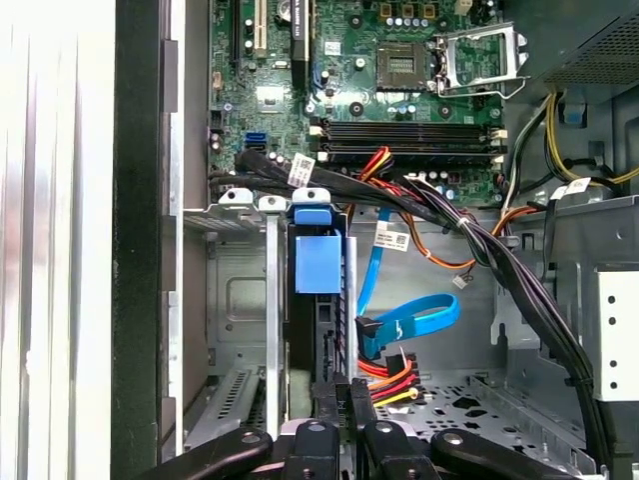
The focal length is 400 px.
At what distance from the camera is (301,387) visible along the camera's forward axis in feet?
0.602

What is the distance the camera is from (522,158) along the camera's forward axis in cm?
33.6

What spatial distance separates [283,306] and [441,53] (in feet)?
0.861

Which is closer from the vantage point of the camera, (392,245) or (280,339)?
(280,339)

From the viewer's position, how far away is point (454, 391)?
0.317 meters

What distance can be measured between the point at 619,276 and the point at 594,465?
95 millimetres

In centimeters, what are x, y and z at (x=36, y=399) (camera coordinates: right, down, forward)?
(-23.3, 12.9, 32.5)

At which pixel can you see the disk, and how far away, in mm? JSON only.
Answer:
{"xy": [318, 262], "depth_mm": 181}

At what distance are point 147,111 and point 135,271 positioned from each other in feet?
0.216

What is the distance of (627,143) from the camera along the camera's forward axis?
13.21 inches

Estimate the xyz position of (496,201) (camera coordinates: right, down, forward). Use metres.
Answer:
(0.150, -0.036, 0.330)

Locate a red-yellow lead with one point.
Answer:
(391, 375)

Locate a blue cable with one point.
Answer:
(414, 320)

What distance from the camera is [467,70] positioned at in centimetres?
33.2

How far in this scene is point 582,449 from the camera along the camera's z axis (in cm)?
20.6

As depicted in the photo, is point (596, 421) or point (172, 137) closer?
point (172, 137)

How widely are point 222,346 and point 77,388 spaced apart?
0.415ft

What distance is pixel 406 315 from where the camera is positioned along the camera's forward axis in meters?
0.227

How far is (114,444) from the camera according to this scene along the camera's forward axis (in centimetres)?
15.7

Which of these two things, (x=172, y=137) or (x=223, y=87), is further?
(x=223, y=87)
